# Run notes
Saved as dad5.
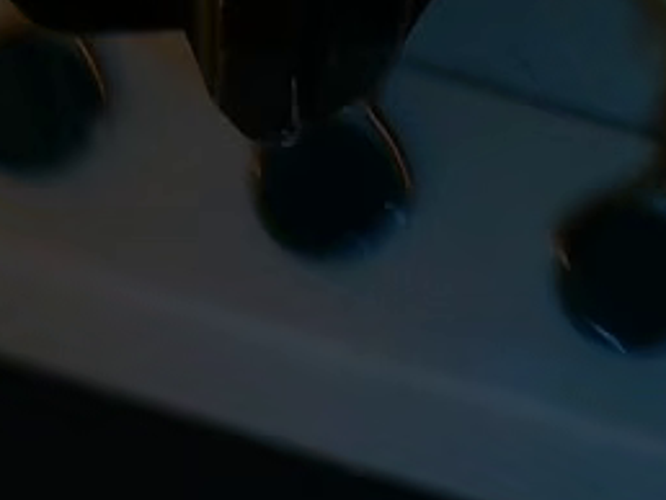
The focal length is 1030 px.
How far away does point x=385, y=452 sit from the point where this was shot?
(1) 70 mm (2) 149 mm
2
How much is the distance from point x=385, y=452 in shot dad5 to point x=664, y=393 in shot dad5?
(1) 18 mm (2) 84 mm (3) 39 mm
3
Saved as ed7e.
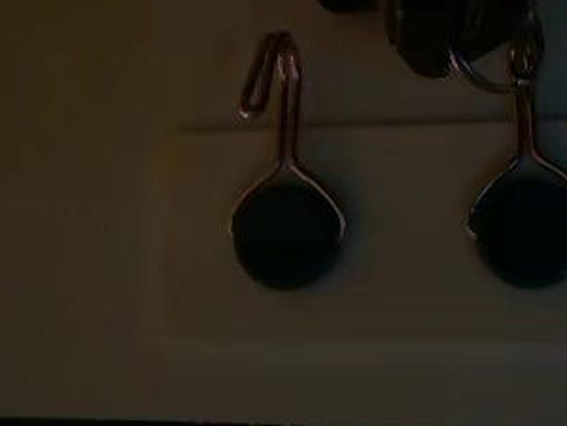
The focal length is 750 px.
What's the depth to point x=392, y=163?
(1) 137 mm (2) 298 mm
1
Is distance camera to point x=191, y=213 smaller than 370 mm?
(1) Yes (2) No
1
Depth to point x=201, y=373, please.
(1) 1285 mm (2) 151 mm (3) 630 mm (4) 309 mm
2
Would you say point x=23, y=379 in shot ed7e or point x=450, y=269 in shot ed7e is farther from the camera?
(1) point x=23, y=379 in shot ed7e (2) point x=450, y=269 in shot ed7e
1
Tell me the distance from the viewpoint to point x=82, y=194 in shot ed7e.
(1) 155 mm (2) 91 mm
1
